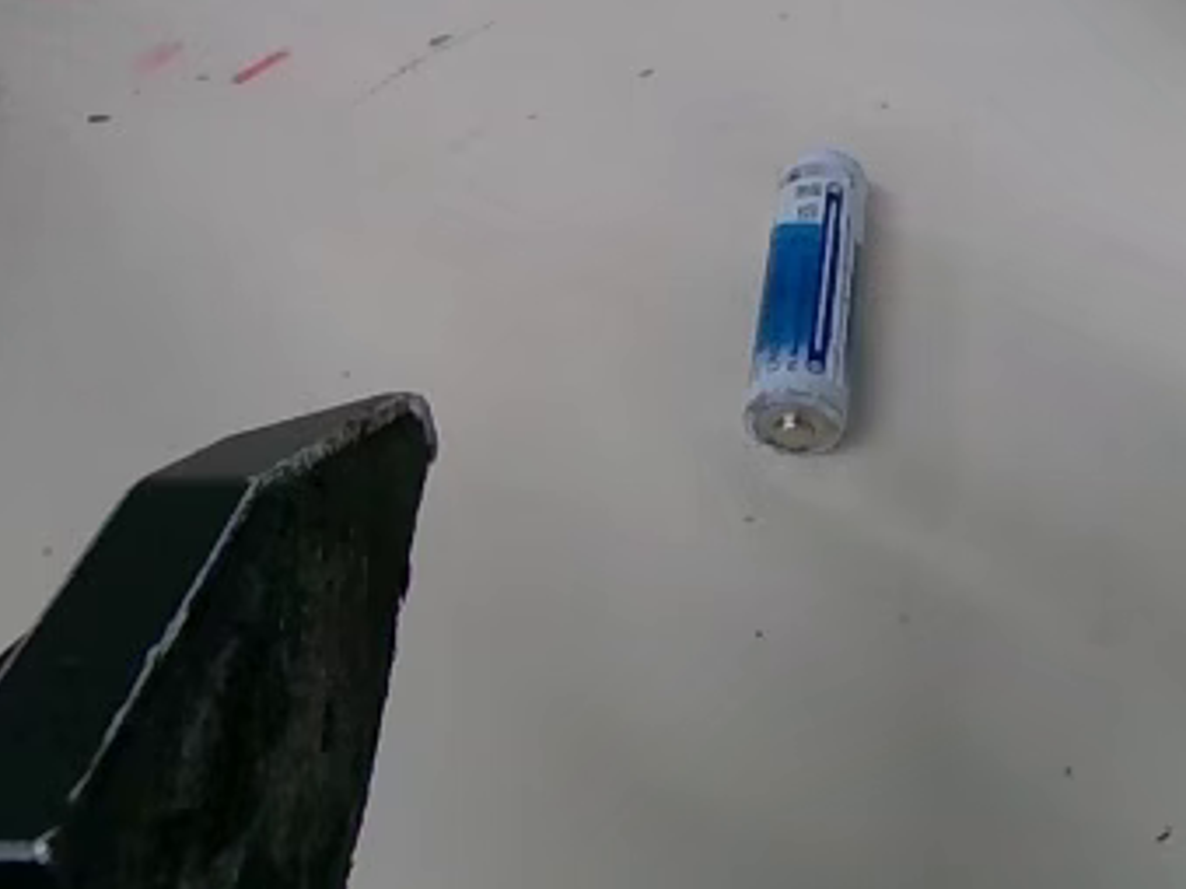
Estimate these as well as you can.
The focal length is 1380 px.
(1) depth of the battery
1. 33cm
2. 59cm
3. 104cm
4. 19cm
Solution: 4.
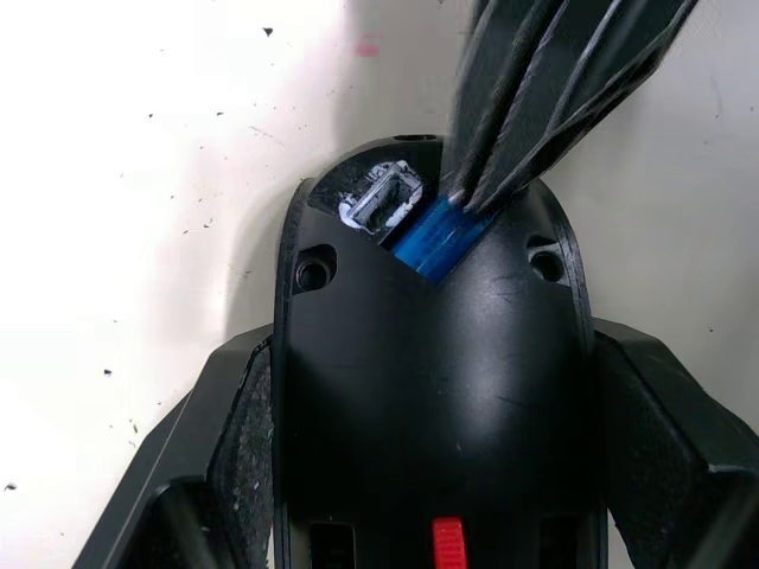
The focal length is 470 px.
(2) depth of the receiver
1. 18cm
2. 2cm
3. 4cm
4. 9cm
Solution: 4.
